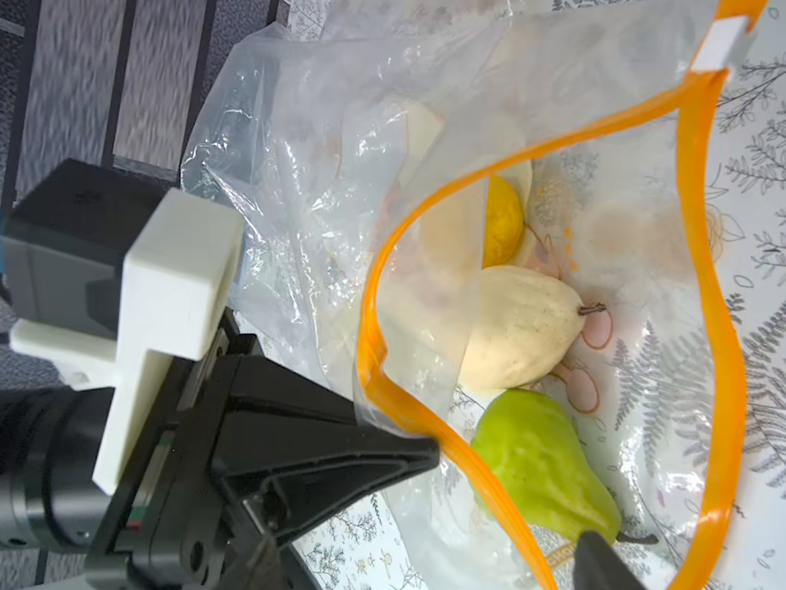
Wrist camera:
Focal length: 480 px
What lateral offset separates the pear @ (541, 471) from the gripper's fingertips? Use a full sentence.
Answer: The lateral offset of the pear @ (541, 471) from the gripper fingertips is 64 millimetres to the right.
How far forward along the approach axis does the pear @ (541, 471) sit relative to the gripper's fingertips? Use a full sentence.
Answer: To be level with the pear @ (541, 471), the gripper must still advance 126 millimetres.
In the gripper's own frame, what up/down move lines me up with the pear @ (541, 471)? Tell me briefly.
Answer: The gripper should go 108 millimetres down.
